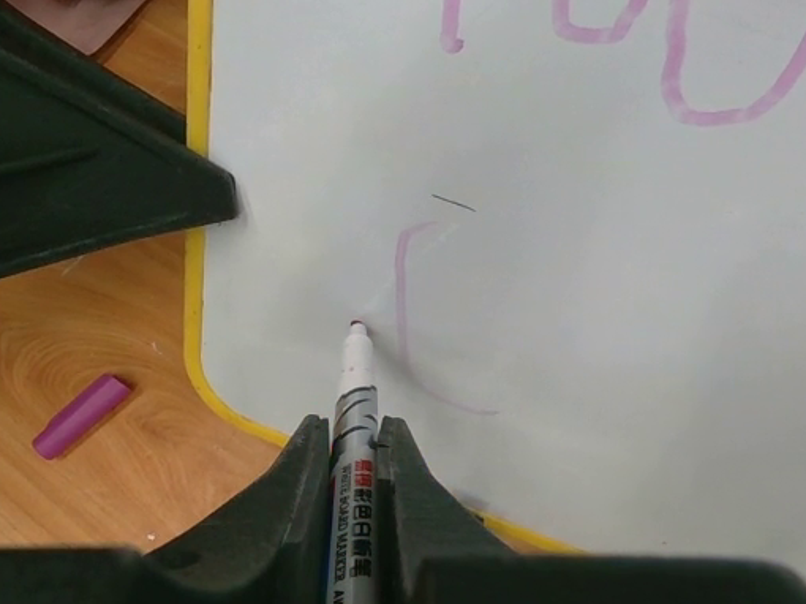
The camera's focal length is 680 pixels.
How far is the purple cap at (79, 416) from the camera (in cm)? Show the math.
True size: about 4.1 cm
Edge pixels: (38, 453), (120, 381)
Apparent size = sqrt((120 - 38)^2 + (453 - 381)^2) = 109 px
Distance = focal length * true size / apparent size = 680 * 4.1 / 109 = 25.6 cm
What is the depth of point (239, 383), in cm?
21.8
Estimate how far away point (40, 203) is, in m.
0.162
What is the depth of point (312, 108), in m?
0.157
